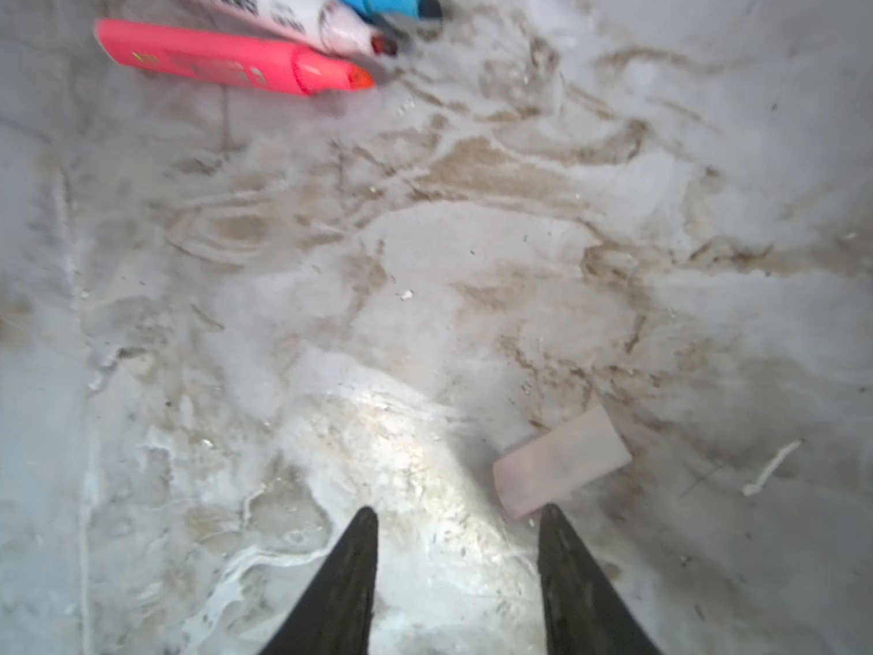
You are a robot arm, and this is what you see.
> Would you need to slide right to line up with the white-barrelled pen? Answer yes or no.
No.
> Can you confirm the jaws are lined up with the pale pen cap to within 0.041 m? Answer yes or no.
Yes.
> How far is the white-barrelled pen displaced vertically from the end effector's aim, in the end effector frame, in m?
Up: 0.113 m.
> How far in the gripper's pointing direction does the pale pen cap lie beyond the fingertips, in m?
0.021 m.
